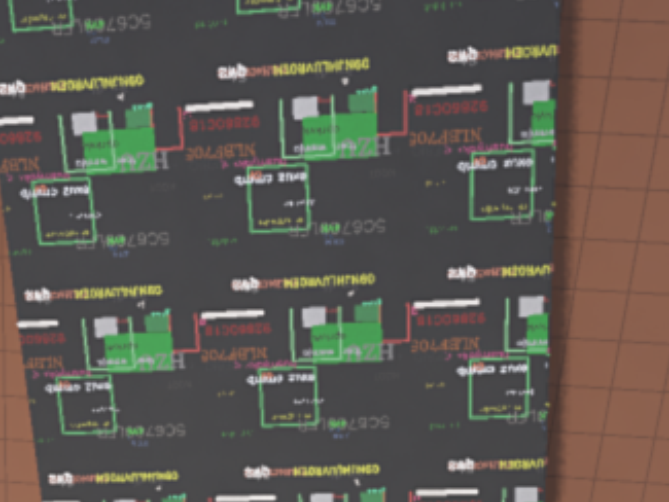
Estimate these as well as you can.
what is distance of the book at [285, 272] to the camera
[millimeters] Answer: around 233 mm
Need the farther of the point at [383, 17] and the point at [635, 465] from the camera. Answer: the point at [635, 465]
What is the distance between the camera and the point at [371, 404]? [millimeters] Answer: around 245 mm
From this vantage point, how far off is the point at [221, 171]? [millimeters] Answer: around 224 mm
